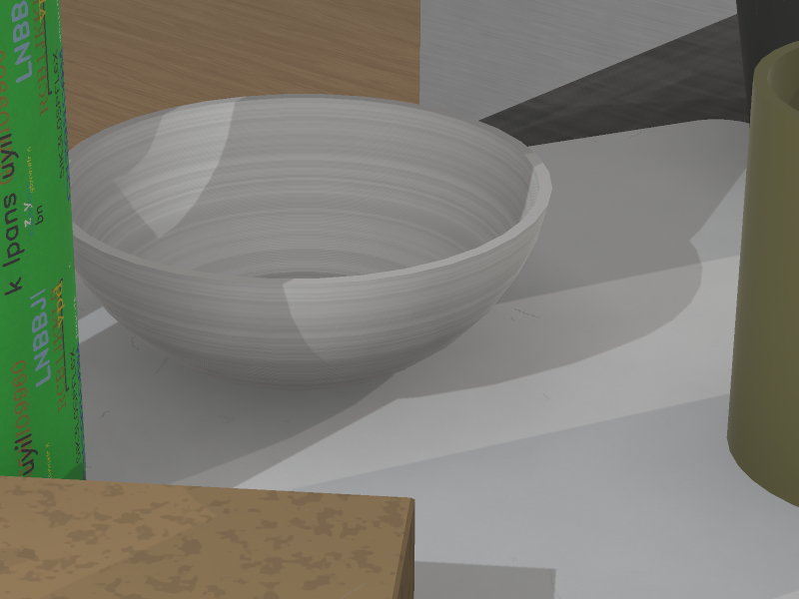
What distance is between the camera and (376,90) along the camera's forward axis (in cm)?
336.4

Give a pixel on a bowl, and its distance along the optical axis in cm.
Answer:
(303, 222), 61.4 cm

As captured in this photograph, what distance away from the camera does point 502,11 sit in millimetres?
2255

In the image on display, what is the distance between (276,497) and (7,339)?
5.9 cm

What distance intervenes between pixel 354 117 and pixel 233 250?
0.05 meters

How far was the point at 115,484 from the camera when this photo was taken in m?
0.45

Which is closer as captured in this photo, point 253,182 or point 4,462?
point 4,462

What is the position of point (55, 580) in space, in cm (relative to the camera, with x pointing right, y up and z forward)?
(-6.1, -5.0, 41.8)

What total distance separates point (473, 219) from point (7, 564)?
0.669ft

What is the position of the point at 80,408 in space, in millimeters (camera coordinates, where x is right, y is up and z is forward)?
(-65, -22, 482)

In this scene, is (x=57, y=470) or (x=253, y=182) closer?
(x=57, y=470)

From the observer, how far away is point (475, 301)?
0.54 m

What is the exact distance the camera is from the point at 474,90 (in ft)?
7.58

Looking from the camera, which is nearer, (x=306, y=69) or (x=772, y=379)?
(x=772, y=379)

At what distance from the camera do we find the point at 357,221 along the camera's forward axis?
2.008 feet

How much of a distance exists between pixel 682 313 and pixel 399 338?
100 mm

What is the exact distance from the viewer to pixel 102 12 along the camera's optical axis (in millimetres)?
3679

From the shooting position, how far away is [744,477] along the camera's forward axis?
1.707 ft
